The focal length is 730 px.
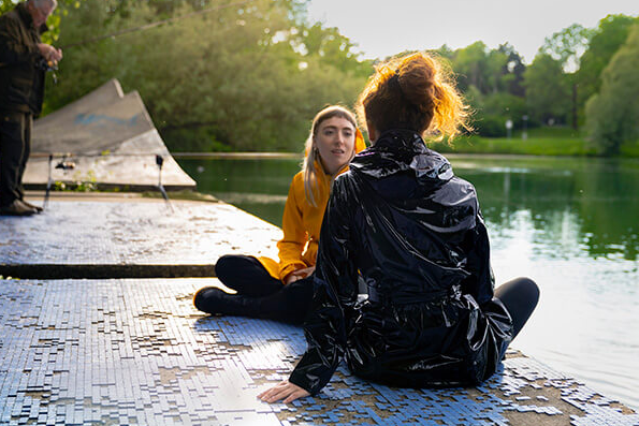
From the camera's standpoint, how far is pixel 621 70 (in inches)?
1381

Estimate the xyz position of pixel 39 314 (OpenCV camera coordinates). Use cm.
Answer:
(-106, 38, 275)

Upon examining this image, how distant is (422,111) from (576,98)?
147ft

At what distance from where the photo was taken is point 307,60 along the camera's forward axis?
29040 millimetres

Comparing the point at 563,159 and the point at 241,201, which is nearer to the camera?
the point at 241,201

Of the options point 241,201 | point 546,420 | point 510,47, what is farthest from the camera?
point 510,47

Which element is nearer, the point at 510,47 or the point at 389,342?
the point at 389,342

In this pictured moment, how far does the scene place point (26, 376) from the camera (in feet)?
6.64

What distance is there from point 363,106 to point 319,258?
0.44 m

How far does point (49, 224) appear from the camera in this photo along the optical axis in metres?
5.32

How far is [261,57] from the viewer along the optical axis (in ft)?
79.8

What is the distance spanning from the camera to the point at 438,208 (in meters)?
1.86

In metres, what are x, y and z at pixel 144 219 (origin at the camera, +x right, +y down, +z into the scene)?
(-1.42, 0.05, 5.91)

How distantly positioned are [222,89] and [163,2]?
8.42 metres

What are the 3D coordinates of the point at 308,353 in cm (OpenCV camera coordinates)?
(-3, 36, 188)

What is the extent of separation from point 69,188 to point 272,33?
16.8 m

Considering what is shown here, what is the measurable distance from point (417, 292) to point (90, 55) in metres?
22.4

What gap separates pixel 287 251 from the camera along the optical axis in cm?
291

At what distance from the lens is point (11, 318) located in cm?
267

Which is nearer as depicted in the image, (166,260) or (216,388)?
(216,388)

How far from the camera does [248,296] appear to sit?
9.37 ft

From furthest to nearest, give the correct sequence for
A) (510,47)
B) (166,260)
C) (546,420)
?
(510,47) → (166,260) → (546,420)

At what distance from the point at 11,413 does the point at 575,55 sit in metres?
45.3
